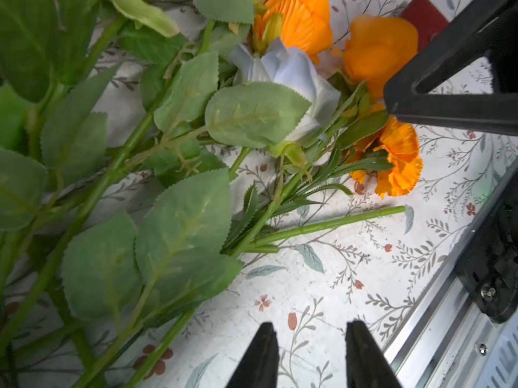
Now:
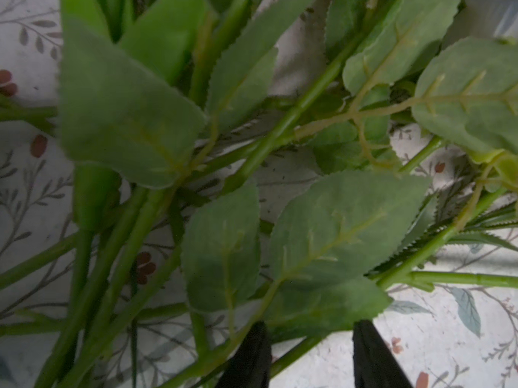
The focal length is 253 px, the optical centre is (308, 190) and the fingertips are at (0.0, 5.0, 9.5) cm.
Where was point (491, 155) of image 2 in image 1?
[280, 149]
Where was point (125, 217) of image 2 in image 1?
out of view
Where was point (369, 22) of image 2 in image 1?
[167, 86]
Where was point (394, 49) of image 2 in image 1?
[185, 100]
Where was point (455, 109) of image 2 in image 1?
[235, 128]
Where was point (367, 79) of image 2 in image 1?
[172, 121]
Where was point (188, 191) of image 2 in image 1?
[50, 237]
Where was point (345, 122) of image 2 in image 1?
[162, 149]
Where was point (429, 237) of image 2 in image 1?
[262, 214]
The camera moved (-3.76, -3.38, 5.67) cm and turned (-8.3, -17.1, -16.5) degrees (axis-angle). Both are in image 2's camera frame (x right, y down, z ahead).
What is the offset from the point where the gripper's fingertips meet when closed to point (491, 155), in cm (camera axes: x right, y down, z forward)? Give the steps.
In image 1: (280, 149)
Lens distortion: small
Without the rotation = (280, 149) rotated by (8.3, 17.1, 16.5) degrees = (375, 114)
Shift in x = 375 − 491 = -116 px
Pixels from centre = 375 − 308 = 67 px
Depth = (focal length × move right − pixels from centre × move ahead) / shift = (253 × (-3.76) − 67 × 5.67) / (-116) = (-951.28 − 379.89) / (-116) = -1331.17 / (-116) = 11.5 cm
Right of the camera = (x − centre x) × depth / focal length = (491 − 308) × 11.5 / 253 = 8.3 cm
Down from the camera = (y − centre y) × depth / focal length = (155 − 190) × 11.5 / 253 = -1.6 cm
From the fingertips = (right, down, depth) − fingertips = (8.3, -1.6, 11.5) − (0.0, 5.0, 9.5) = (8.3, -6.6, 2.0) cm
Would closing now pinch that exact spot? no
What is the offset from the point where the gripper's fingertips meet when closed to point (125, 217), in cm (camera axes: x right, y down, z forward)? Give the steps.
In image 1: out of view, so can't triangulate
Estimated depth ≈ 8.9 cm
Right of the camera = (x − centre x) × depth / focal length = (125 − 308) × 8.9 / 253 = -6.4 cm
Down from the camera = (y − centre y) × depth / focal length = (217 − 190) × 8.9 / 253 = 0.9 cm
From the fingertips = (right, down, depth) − fingertips = (-6.4, 0.9, 8.9) − (0.0, 5.0, 9.5) = (-6.4, -4.1, -0.6) cm
Would closing now pinch that exact spot? no
